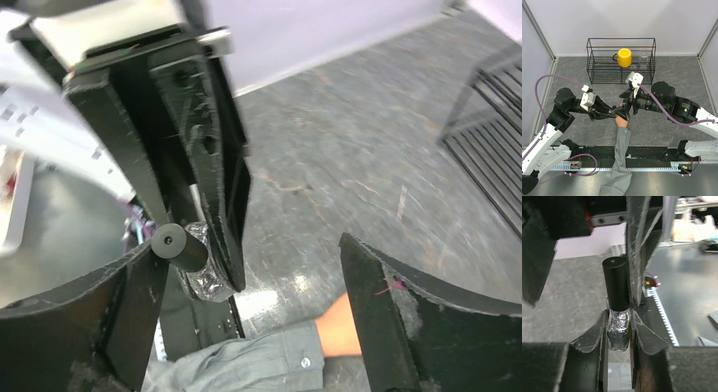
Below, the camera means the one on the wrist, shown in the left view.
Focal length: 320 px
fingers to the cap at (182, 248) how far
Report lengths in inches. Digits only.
1.5

